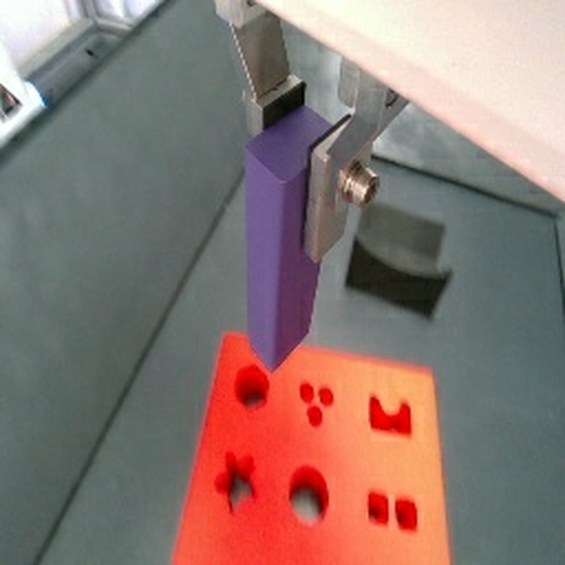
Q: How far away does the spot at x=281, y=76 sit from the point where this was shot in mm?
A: 137 mm
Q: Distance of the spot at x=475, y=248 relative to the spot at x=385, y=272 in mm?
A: 183 mm
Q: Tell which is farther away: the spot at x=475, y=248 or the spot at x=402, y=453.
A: the spot at x=475, y=248
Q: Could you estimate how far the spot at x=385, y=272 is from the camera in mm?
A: 437 mm
